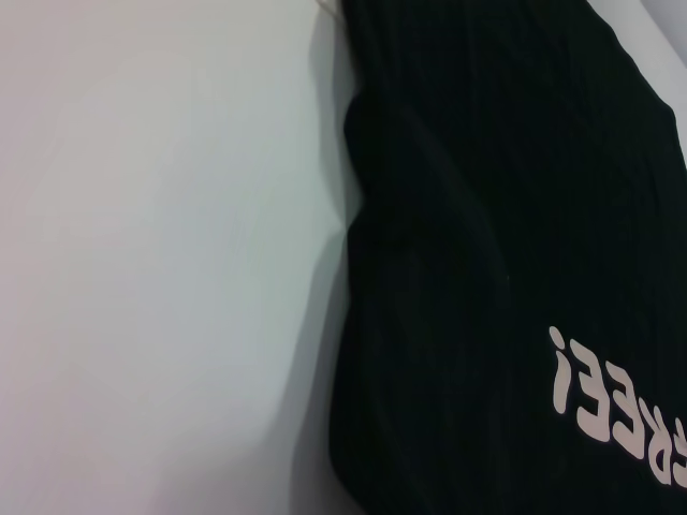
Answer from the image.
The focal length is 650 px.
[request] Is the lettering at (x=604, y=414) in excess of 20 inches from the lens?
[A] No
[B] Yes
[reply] [A]
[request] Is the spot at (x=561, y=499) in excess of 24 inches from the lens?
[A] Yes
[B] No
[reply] [B]
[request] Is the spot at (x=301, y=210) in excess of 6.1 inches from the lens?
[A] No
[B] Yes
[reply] [B]
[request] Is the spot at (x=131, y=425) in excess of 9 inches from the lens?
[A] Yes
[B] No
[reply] [B]
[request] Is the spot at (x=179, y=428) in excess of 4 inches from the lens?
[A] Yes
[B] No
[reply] [A]
